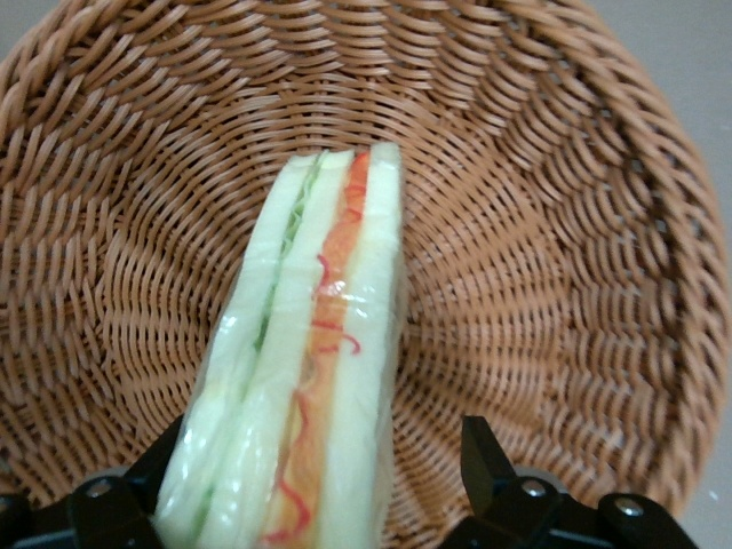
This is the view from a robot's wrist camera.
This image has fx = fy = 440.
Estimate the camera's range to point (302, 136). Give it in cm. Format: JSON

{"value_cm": 19.3}

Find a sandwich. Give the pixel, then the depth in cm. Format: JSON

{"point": [325, 332], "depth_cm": 12.5}

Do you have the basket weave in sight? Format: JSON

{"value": true}

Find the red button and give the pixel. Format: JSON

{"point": null}

